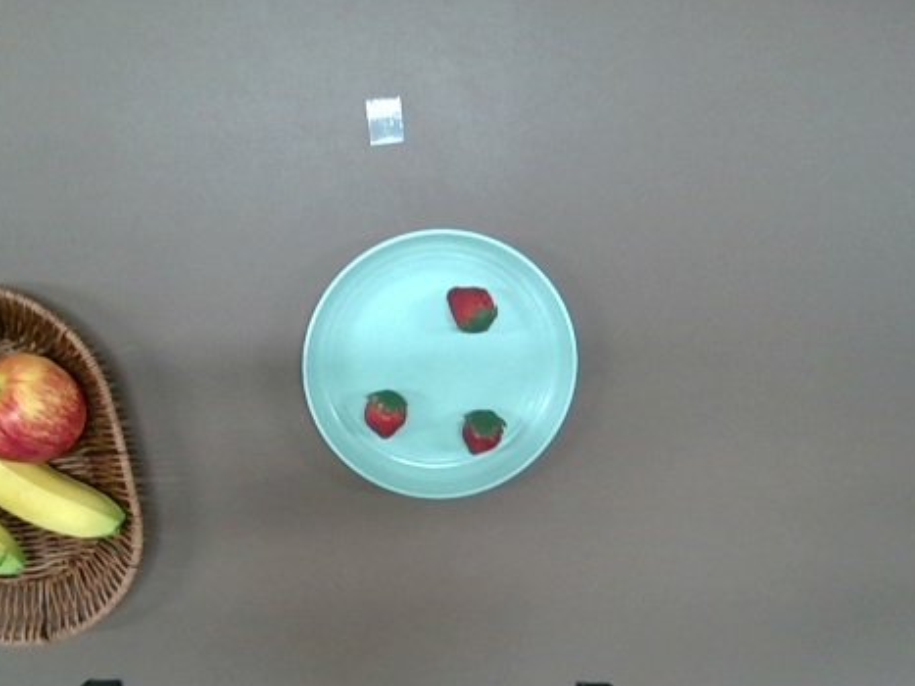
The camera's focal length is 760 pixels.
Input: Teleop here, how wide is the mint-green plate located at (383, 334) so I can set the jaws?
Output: 19.9 centimetres
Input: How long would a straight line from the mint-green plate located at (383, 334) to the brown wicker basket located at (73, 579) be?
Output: 31.0 centimetres
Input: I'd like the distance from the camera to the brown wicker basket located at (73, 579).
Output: 59.4 centimetres
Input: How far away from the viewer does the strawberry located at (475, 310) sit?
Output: 52.8 centimetres
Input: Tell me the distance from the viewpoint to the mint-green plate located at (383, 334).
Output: 55.9 centimetres
